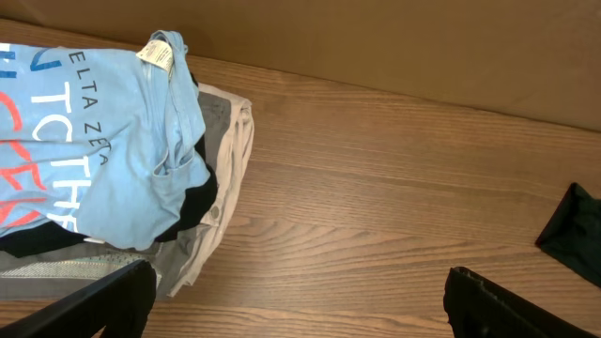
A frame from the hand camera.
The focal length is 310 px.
Estimate the distance between the camera and the grey-beige garment seen at (x=80, y=263).
Options: 0.36 m | 0.70 m
0.36 m
Estimate the distance between the camera and the light blue T-shirt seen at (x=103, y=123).
Options: 0.57 m | 1.11 m | 2.17 m | 0.29 m
0.29 m
Could you work out how far sideways the hand needs to shift to line up with the grey-beige garment seen at (x=80, y=263)?
Options: left 0.26 m | right 0.26 m
left 0.26 m
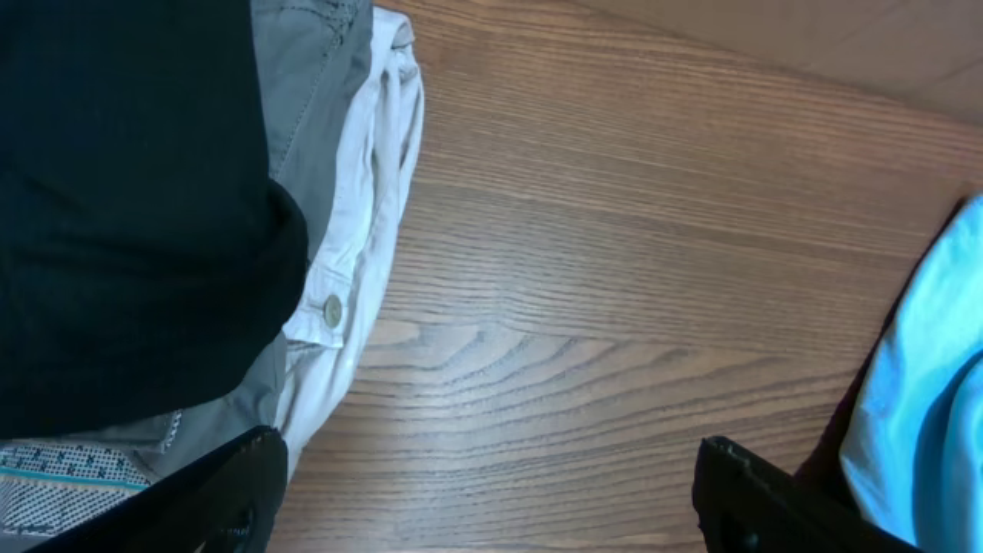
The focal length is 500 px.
Estimate the distance between the camera and the black garment seen at (x=155, y=235).
Options: 0.08 m | 0.16 m
0.16 m
Could you work out how far sideways the hand needs to shift to line up with the black garment seen at (x=155, y=235)?
Options: right 0.11 m | left 0.11 m
left 0.11 m
